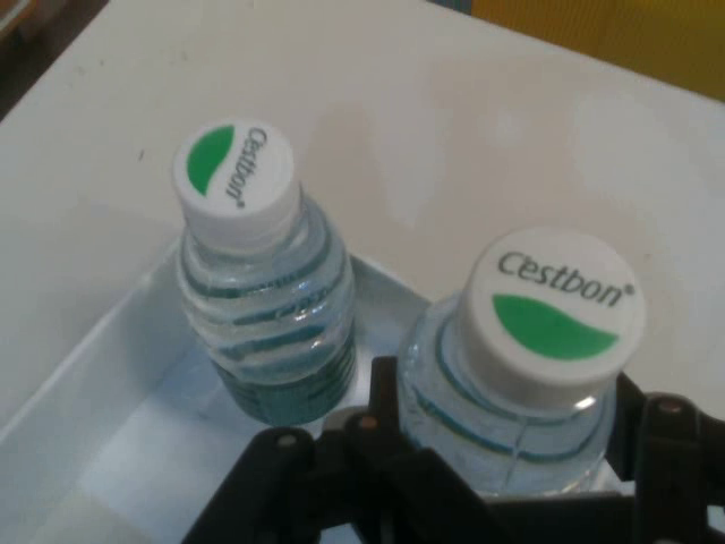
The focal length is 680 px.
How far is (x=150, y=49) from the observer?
448 millimetres

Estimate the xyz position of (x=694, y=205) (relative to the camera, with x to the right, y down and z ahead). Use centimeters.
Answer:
(19.1, -3.8, 39.9)

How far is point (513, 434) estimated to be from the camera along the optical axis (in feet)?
0.47

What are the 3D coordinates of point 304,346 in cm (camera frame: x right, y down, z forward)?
(-2.0, 2.6, 23.6)

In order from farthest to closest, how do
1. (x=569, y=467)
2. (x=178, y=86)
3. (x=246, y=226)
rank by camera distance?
(x=178, y=86) > (x=246, y=226) > (x=569, y=467)

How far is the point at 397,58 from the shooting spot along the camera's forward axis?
44.7cm

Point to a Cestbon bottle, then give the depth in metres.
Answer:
(531, 363), 0.123 metres

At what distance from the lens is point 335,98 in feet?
1.42

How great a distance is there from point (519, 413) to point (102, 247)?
12.08 inches

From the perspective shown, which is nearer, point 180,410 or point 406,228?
point 180,410

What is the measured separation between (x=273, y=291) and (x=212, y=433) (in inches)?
6.00

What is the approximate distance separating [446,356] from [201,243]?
80mm

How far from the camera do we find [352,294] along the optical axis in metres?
0.25

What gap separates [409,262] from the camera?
0.38 meters

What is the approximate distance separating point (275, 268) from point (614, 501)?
11.6cm

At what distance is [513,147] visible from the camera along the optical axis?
0.42m

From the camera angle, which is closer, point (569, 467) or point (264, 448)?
point (264, 448)

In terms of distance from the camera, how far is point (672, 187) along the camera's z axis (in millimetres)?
404
